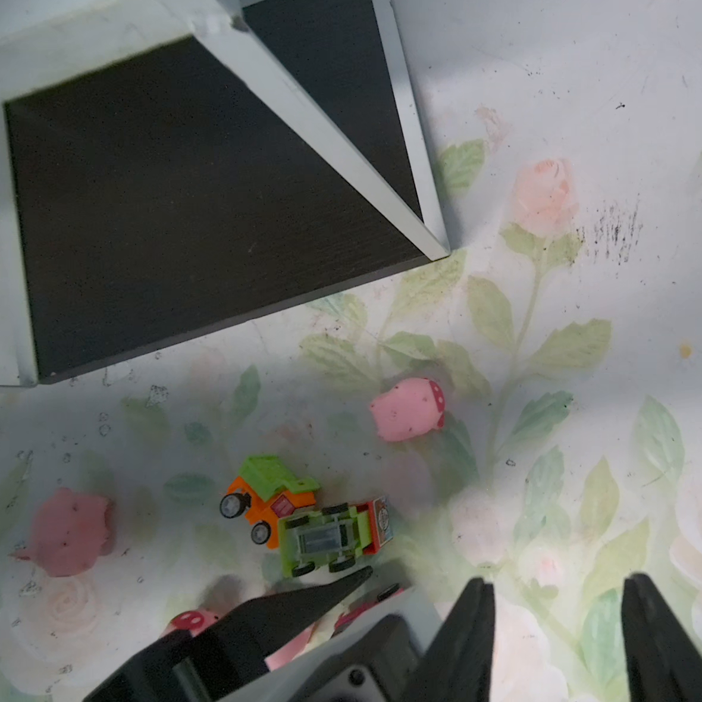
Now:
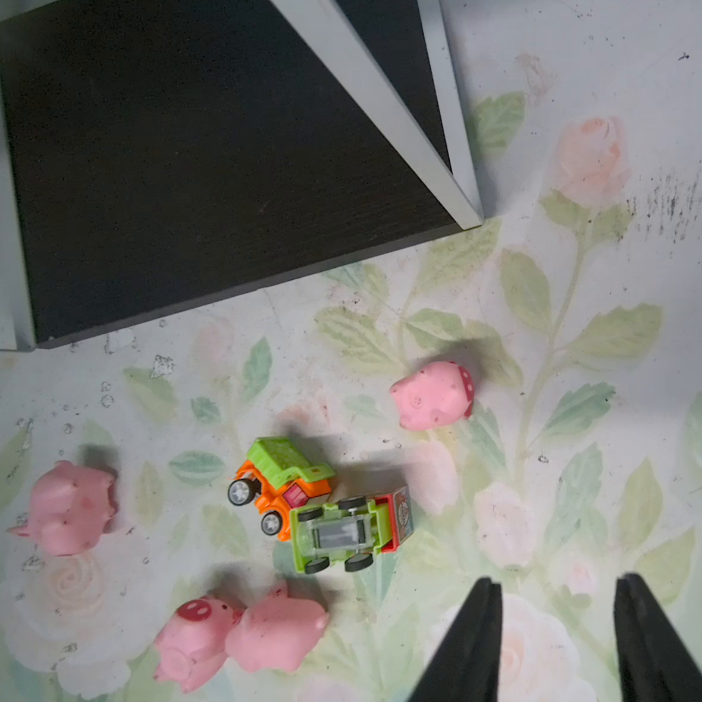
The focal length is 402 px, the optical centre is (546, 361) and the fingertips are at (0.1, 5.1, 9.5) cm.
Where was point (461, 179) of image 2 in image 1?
[428, 217]
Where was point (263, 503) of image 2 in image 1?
[252, 514]
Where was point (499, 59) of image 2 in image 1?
[461, 112]
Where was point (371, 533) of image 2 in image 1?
[353, 536]
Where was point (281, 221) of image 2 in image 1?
[268, 259]
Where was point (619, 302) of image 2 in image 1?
[573, 319]
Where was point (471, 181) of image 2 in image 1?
[438, 218]
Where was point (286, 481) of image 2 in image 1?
[274, 493]
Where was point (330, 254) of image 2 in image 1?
[313, 287]
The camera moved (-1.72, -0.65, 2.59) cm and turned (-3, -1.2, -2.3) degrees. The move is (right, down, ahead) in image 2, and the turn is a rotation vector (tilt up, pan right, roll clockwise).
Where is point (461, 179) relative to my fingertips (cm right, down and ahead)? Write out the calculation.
Match in image 1: (428, 217)
Lens distortion: small
With the camera's turn undone = (428, 217) rotated by (3, 1.2, 2.3) degrees = (441, 189)
Parallax in x = 441 - 461 = -20 px
Pixels from centre = 441 - 546 = -105 px
Depth = (focal length · move right - pixels from centre · move ahead) / parallax = (402 · (-1.72) - (-105) · 2.59) / (-20) = (-691.44 - (-271.95)) / (-20) = -419.49 / (-20) = 21.0 cm
Right of the camera ≈ -4.4 cm
Down from the camera ≈ -8.9 cm
Offset = (right, down, depth) - fingertips = (-4.4, -8.9, 21.0) - (0.1, 5.1, 9.5) = (-4.5, -14.0, 11.5) cm
Would the fingertips close on that exact spot? no
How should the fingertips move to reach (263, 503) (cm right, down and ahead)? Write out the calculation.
Match in image 1: (252, 514)
Lens distortion: small
With the camera's turn undone = (252, 514) rotated by (3, 1.2, 2.3) degrees = (264, 477)
Parallax in y = 477 - 503 = -26 px
Pixels from centre = 477 - 361 = 116 px
Depth = (focal length · move down - pixels from centre · move ahead) / parallax = (402 · (-0.65) - 116 · 2.59) / (-26) = (-261.3 - 300.44) / (-26) = -561.74 / (-26) = 21.6 cm
Right of the camera ≈ -15.3 cm
Down from the camera ≈ 7.1 cm
Offset = (right, down, depth) - fingertips = (-15.3, 7.1, 21.6) - (0.1, 5.1, 9.5) = (-15.4, 2.0, 12.1) cm
Would the fingertips close on that exact spot? no
